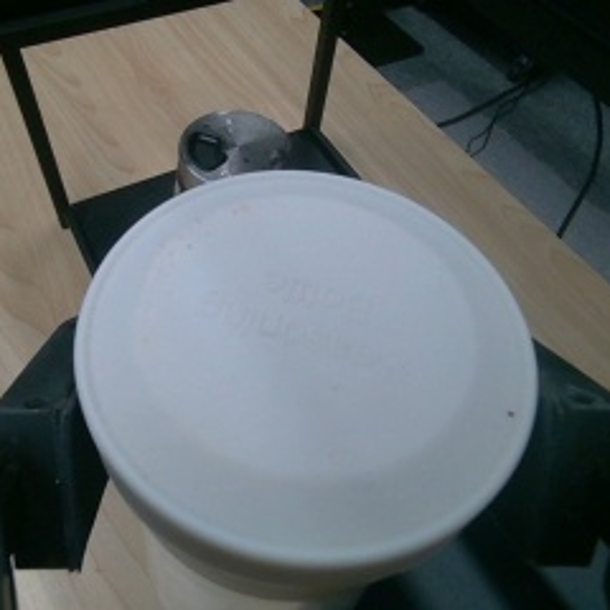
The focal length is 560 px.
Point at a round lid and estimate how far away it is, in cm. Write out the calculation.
Position in the image: (306, 359)
Endpoints: (77, 371), (535, 371)
Apparent size = 535 - 77 = 458 px
True size ≈ 5.9 cm
Depth = focal length · true size / apparent size = 560 · 5.9 / 458 = 7.2 cm
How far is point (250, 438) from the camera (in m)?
0.066
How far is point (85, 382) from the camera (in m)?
0.070
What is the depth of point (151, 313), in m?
0.076
